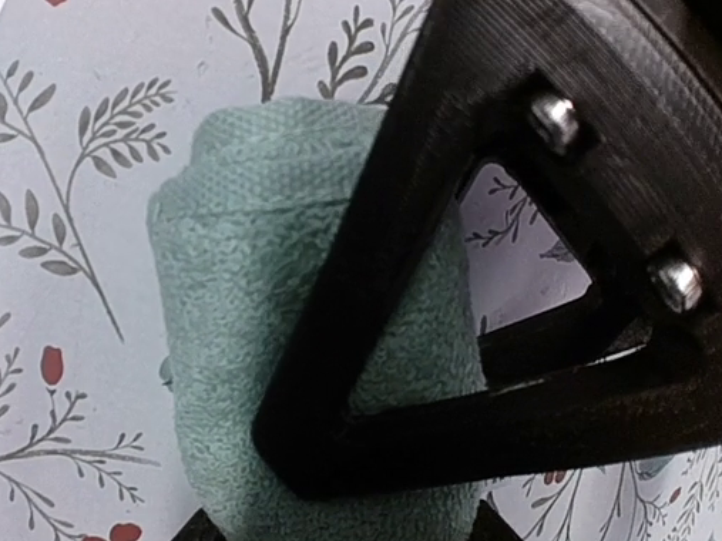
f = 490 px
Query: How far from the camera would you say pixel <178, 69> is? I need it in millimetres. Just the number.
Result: 99
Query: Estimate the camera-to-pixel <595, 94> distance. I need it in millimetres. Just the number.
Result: 40
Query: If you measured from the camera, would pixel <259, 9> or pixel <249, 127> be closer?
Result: pixel <249, 127>
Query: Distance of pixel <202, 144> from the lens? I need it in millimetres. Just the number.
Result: 69
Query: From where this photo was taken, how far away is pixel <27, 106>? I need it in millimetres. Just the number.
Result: 86
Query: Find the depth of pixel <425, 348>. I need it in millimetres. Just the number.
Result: 69
